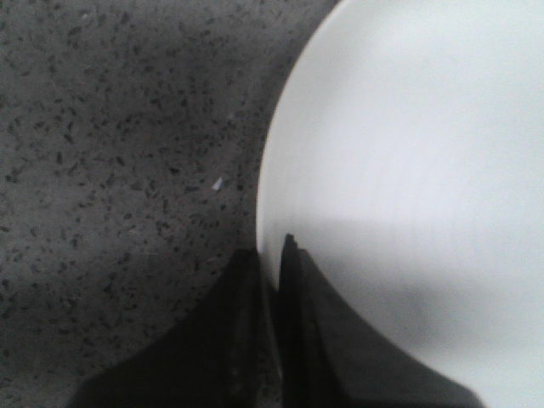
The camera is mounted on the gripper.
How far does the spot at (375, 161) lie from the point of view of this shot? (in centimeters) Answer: 14.4 centimeters
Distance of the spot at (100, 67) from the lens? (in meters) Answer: 0.132 meters
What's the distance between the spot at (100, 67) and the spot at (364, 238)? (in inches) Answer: 4.0 inches
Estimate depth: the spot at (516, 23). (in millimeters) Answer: 151 millimeters
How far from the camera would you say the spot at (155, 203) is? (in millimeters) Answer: 131 millimeters
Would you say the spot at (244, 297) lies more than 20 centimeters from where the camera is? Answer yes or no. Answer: no
